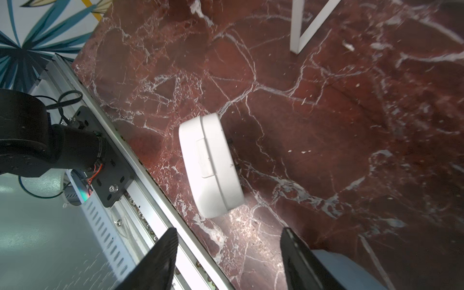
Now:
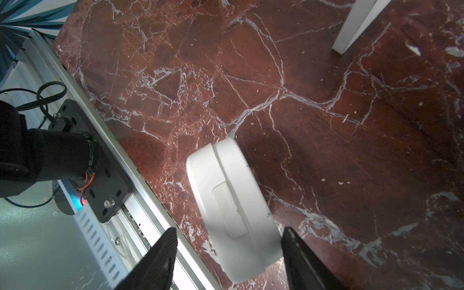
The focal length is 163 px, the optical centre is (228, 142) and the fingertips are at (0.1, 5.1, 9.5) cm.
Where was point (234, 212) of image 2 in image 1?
[206, 159]
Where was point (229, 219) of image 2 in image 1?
[202, 164]
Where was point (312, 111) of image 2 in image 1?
[278, 98]
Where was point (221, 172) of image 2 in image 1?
[202, 133]
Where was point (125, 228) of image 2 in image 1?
[127, 211]
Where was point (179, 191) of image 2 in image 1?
[174, 173]
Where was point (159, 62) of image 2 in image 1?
[159, 71]
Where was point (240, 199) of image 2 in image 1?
[211, 151]
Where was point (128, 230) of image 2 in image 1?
[129, 213]
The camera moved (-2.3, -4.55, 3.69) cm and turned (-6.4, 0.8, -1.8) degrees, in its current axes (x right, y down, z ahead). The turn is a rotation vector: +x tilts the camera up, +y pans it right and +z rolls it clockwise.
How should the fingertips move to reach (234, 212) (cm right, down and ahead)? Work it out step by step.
In image 1: (206, 159)
Lens distortion: small
Corrected for the turn = (206, 159) rotated by (6.4, -0.8, 1.8) degrees = (204, 140)
Shift in y = 140 - 212 = -72 px
Pixels from centre = 140 - 142 = -2 px
Depth = (focal length × move down - pixels from centre × move ahead) / shift = (163 × (-4.55) - (-2) × 3.69) / (-72) = (-741.65 - (-7.38)) / (-72) = -734.27 / (-72) = 10.2 cm
Right of the camera ≈ 0.4 cm
Down from the camera ≈ 4.0 cm
From the fingertips = (right, down, depth) - fingertips = (0.4, 4.0, 10.2) - (0.1, 5.1, 9.5) = (0.3, -1.1, 0.7) cm
Would closing now pinch that exact spot? maybe
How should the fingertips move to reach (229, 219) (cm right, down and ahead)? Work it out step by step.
In image 1: (202, 164)
Lens distortion: small
Corrected for the turn = (202, 164) rotated by (6.4, -0.8, 1.8) degrees = (199, 145)
Shift in y = 145 - 219 = -74 px
Pixels from centre = 145 - 142 = 3 px
Depth = (focal length × move down - pixels from centre × move ahead) / shift = (163 × (-4.55) - 3 × 3.69) / (-74) = (-741.65 - 11.07) / (-74) = -752.72 / (-74) = 10.2 cm
Right of the camera ≈ 0.1 cm
Down from the camera ≈ 4.5 cm
From the fingertips = (right, down, depth) - fingertips = (0.1, 4.5, 10.2) - (0.1, 5.1, 9.5) = (0.0, -0.6, 0.7) cm
Would closing now pinch that exact spot? maybe
